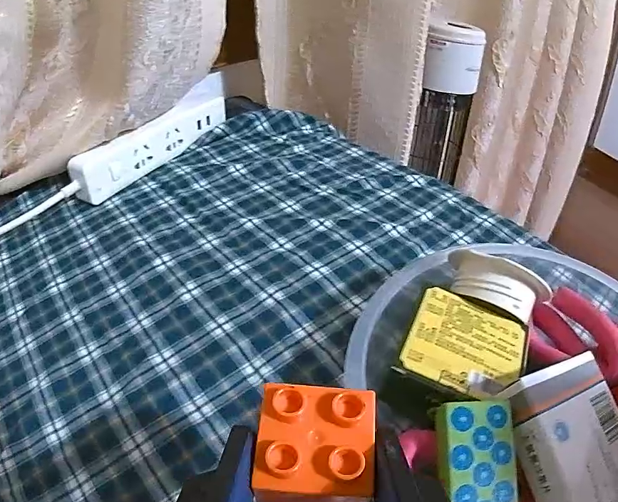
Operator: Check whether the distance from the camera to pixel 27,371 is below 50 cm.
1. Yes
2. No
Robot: 1
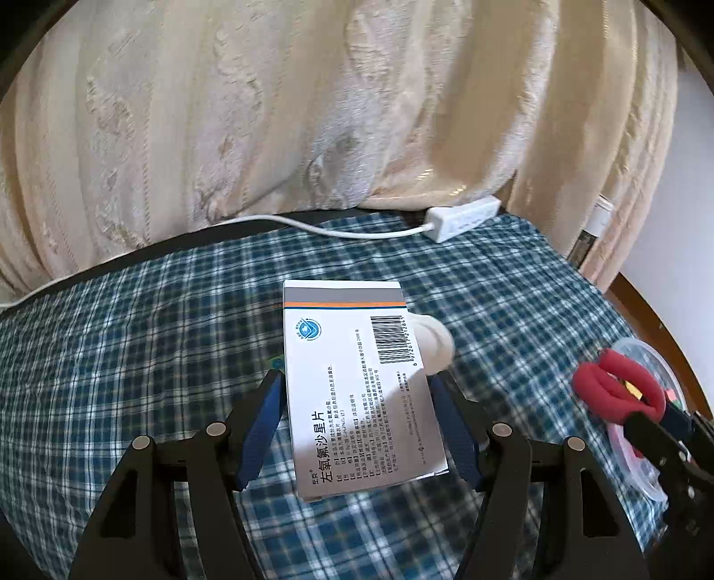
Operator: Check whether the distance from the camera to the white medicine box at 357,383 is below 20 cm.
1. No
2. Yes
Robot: 2
